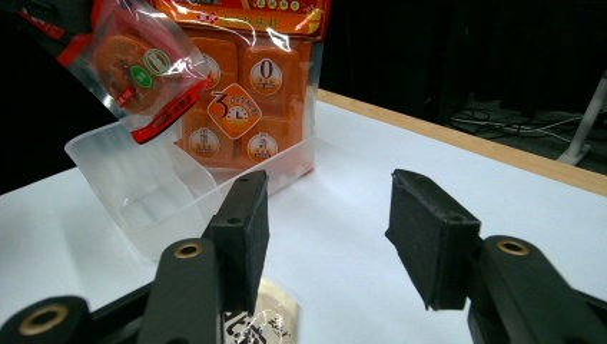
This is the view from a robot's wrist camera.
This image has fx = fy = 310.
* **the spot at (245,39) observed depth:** 32.3 centimeters
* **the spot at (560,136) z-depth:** 158.1 centimeters
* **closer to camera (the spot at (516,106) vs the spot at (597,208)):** The spot at (597,208)
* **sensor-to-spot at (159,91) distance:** 23.3 centimeters
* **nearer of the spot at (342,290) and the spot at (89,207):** The spot at (342,290)
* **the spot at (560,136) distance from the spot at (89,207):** 199.8 centimeters
